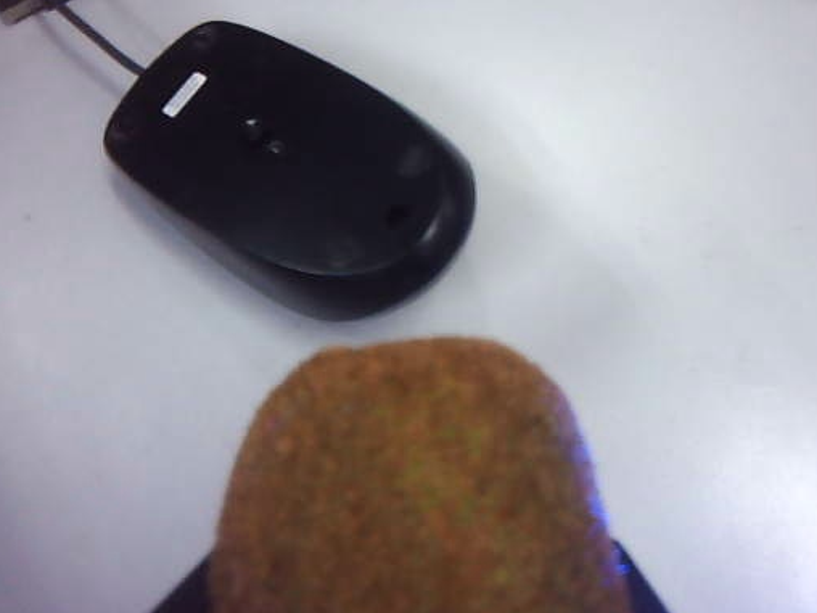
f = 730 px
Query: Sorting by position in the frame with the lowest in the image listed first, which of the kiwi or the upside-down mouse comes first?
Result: The kiwi.
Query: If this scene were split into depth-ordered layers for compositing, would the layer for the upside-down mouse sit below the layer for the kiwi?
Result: Yes.
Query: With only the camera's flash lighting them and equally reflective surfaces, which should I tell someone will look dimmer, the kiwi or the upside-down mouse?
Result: The upside-down mouse.
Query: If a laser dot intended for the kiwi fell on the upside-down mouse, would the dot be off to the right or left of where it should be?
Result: Left.
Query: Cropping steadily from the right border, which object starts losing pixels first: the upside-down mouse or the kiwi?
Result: The kiwi.
